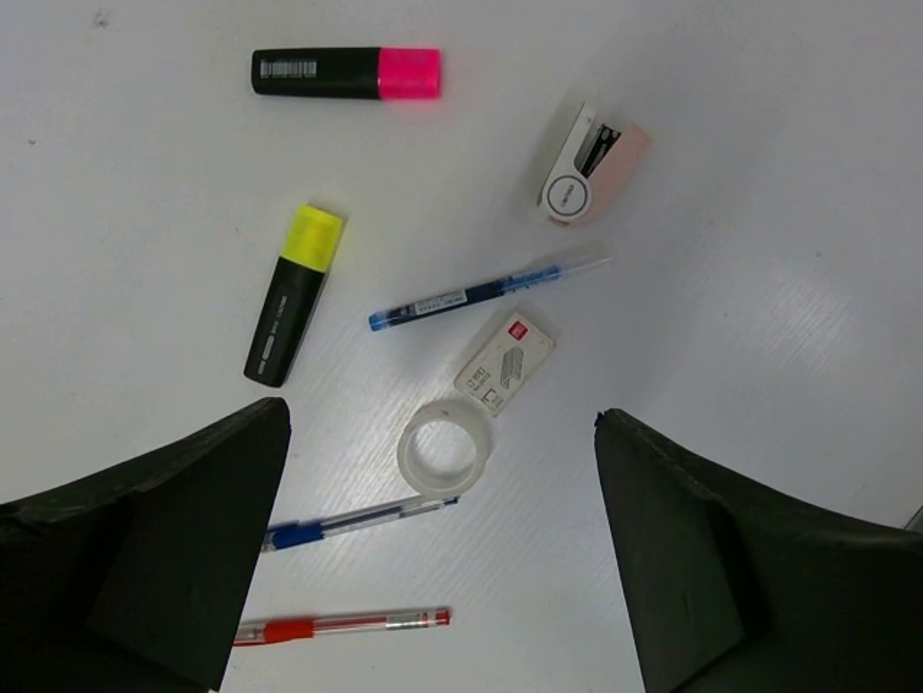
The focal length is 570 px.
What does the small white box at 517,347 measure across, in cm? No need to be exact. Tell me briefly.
The small white box at 517,347 measures 3cm across.

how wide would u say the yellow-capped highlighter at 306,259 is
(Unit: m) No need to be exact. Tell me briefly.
The breadth of the yellow-capped highlighter at 306,259 is about 0.03m.

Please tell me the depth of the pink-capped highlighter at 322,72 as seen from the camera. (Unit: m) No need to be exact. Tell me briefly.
The range from the camera to the pink-capped highlighter at 322,72 is 0.31m.

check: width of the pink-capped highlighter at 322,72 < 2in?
yes

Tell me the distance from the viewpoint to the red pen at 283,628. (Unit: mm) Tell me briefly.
The depth of the red pen at 283,628 is 343mm.

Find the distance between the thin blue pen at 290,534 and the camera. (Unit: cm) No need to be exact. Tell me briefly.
Relative to the camera, the thin blue pen at 290,534 sits at a depth of 34cm.

